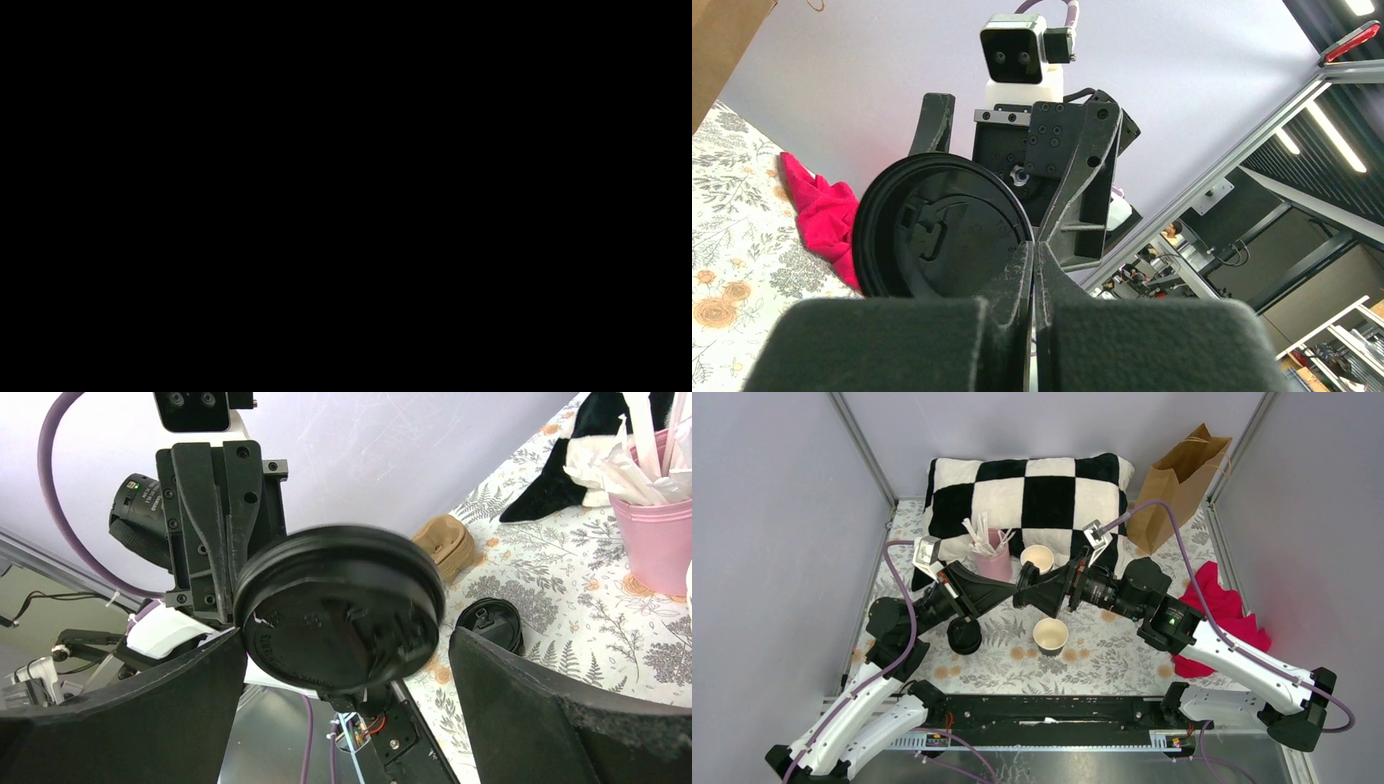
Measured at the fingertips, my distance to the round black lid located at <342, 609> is 2.6 centimetres.
